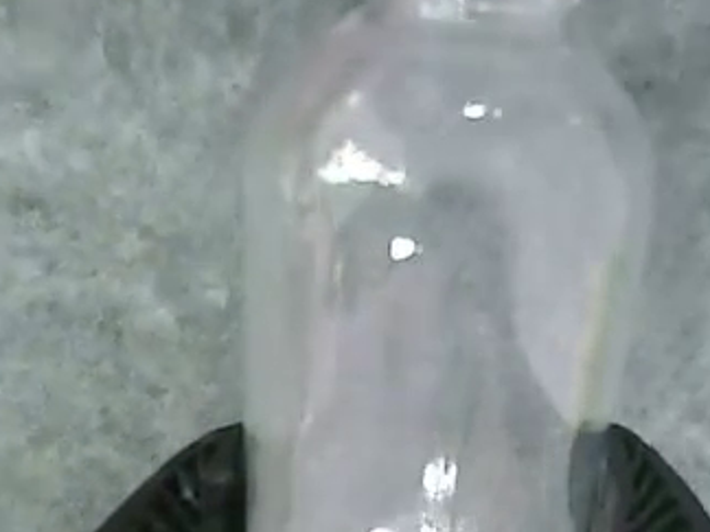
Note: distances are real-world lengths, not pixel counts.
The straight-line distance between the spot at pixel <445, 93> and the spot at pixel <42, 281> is 3.1 in.
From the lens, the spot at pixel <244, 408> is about 7.3 in away.
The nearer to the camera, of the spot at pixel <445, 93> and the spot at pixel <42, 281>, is the spot at pixel <445, 93>.
